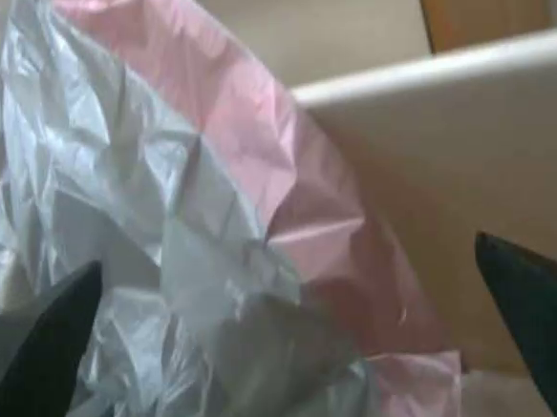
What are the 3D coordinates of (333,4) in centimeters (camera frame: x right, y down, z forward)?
(3.2, -9.3, 28.7)

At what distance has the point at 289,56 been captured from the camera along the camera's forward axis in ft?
1.07

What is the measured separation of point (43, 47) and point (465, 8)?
0.798 feet

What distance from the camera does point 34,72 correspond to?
0.16 metres

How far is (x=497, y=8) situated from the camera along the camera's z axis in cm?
35.9

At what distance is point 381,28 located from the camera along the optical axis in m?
0.28

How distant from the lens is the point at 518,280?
0.349ft

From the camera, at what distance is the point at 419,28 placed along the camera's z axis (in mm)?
276

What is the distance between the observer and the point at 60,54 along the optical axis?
0.16 m

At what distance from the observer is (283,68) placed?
334 millimetres

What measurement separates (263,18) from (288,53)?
25 mm

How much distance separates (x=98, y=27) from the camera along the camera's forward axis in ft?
0.51

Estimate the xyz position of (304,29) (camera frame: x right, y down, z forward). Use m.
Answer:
(0.015, -0.088, 0.307)

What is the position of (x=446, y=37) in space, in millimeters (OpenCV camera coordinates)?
(97, -75, 278)
